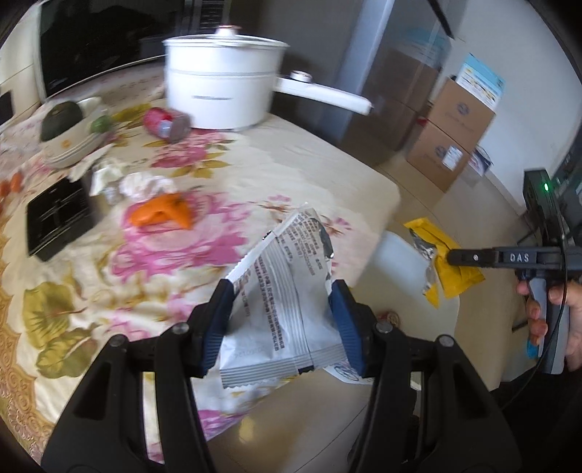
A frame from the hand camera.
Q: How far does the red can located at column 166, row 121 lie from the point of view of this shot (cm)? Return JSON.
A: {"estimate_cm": 29.9}
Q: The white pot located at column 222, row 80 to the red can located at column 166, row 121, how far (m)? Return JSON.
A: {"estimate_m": 0.112}
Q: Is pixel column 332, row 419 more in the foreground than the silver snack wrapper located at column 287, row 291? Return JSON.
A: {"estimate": false}
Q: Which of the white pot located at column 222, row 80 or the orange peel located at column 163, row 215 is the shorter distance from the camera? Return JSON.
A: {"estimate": "orange peel"}
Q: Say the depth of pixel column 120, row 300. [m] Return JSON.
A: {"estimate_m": 0.173}
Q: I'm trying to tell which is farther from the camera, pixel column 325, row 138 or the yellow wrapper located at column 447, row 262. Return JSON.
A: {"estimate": "pixel column 325, row 138"}
